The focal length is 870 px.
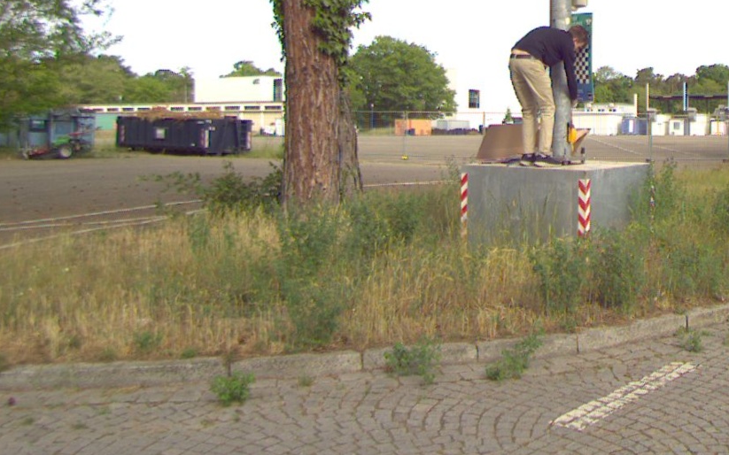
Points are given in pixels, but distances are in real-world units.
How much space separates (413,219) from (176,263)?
2.08 m

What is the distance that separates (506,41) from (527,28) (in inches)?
9.7

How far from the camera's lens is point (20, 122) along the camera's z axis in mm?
33970

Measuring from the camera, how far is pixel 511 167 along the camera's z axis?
318 inches

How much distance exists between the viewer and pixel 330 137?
33.9ft

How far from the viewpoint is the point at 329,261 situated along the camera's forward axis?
24.6 feet

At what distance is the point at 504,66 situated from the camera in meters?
7.95

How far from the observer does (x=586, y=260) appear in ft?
21.2

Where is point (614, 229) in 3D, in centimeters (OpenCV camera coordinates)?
(190, 3, 650)

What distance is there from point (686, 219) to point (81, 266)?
230 inches

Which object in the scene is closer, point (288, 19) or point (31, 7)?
point (288, 19)

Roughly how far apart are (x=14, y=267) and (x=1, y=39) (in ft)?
71.7

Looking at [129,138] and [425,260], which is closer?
[425,260]

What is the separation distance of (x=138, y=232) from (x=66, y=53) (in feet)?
72.5

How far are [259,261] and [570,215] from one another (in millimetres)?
2717

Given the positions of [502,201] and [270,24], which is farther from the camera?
[270,24]

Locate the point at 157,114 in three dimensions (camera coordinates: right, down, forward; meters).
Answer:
(-8.87, -4.87, 40.66)

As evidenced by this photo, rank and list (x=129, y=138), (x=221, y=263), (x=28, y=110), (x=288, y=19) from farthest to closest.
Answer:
(x=129, y=138) > (x=28, y=110) > (x=288, y=19) > (x=221, y=263)

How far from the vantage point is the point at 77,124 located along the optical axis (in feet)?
115

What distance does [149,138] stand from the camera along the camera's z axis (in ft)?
136

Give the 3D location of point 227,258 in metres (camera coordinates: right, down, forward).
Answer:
(-1.09, 0.23, 7.66)

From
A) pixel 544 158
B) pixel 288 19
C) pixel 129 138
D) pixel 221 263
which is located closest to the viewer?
pixel 221 263

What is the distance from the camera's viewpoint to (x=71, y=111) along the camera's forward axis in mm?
34767
